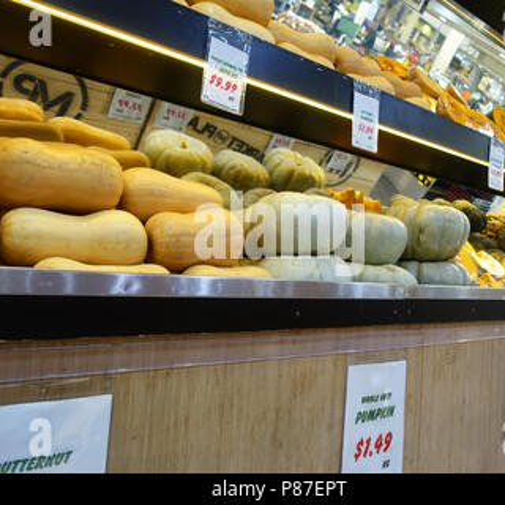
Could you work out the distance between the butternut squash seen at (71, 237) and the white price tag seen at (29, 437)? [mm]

382 millimetres

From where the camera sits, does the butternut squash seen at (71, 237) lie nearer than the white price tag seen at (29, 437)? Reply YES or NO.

NO

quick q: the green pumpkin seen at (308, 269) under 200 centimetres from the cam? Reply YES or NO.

YES

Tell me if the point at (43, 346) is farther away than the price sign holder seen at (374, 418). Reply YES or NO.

NO

